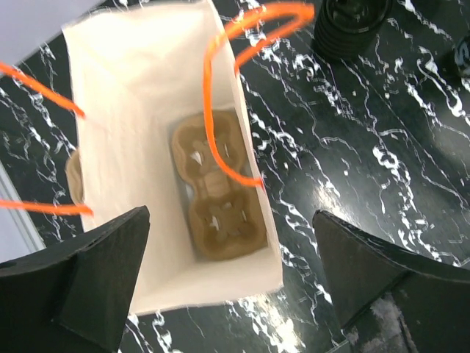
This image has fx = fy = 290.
<question>Relative to my fingertips, how far to the side is the orange handle near (81,209)?</question>
<answer>Should be 10.3 cm to the left.</answer>
<question>What side-to-side motion aligns the claw with the bag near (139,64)?</question>
<answer>Roughly 9.0 cm to the left.</answer>
<question>Depth estimate for the orange handle near (81,209), please.</question>
<answer>About 19.3 cm from the camera.</answer>
